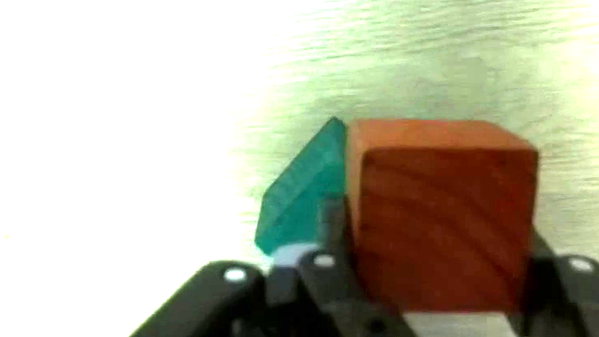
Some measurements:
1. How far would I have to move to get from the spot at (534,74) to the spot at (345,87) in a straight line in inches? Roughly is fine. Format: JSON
{"answer_in": 3}
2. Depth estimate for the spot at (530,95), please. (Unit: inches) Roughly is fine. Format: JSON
{"answer_in": 10}
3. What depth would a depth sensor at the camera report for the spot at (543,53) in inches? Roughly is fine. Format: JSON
{"answer_in": 10}
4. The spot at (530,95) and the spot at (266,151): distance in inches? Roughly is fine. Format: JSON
{"answer_in": 5}
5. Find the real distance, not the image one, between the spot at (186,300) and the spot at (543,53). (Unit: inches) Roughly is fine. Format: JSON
{"answer_in": 8}
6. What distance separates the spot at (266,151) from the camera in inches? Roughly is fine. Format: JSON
{"answer_in": 11}
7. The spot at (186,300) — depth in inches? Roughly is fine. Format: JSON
{"answer_in": 4}
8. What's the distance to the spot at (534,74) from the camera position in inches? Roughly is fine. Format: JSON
{"answer_in": 10}
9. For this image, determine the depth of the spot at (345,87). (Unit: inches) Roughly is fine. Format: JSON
{"answer_in": 10}
